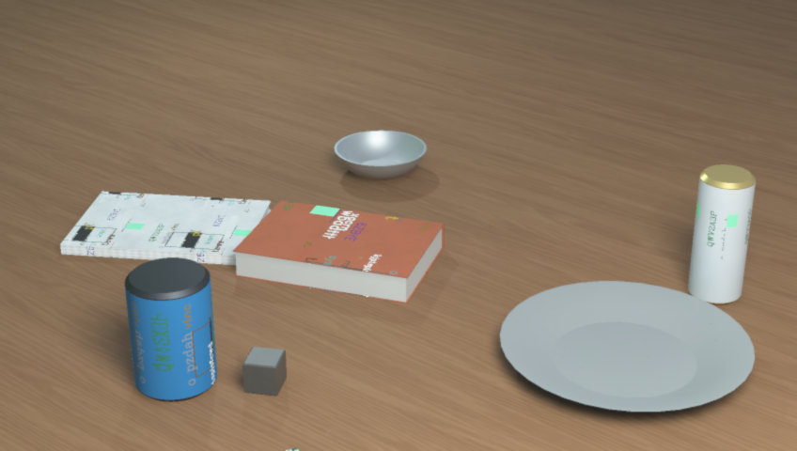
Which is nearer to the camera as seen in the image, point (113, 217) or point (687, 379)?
point (687, 379)

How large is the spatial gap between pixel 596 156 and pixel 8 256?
0.718 m

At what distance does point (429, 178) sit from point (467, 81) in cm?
34.5

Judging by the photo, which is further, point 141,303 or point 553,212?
point 553,212

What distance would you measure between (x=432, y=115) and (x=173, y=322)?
0.739 metres

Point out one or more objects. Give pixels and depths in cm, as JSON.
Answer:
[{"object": "book", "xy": [340, 251], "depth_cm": 139.2}]

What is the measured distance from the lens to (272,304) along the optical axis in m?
1.352

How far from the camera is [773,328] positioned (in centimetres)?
131.0

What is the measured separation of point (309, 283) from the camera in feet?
4.534

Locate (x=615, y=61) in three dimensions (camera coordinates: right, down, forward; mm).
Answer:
(323, -244, 2011)

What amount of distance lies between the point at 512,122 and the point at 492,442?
72.9 cm

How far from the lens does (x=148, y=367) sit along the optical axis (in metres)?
1.180

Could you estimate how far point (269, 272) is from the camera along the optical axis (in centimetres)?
139.2

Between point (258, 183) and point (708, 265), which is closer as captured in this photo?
point (708, 265)

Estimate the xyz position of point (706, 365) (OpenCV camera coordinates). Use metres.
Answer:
(0.282, 0.128, 1.237)

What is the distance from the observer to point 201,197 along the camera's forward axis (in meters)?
1.552

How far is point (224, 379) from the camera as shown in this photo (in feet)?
4.033

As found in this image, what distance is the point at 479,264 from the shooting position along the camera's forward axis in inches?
56.28
